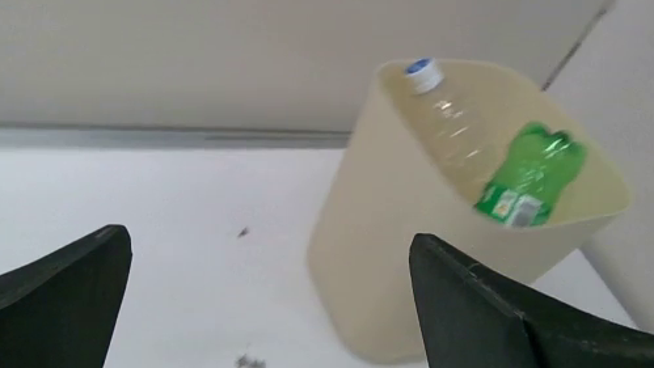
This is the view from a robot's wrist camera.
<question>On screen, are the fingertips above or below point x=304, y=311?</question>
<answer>In the picture, the fingertips are above point x=304, y=311.</answer>
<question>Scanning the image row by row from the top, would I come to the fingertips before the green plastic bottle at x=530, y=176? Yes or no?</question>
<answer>No.</answer>
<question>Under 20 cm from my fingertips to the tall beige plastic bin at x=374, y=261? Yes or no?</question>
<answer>No.</answer>
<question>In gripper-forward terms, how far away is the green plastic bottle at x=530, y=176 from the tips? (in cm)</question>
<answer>Looks like 20.6 cm.</answer>
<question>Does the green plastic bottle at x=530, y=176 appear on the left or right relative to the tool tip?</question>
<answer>I'd say right.</answer>
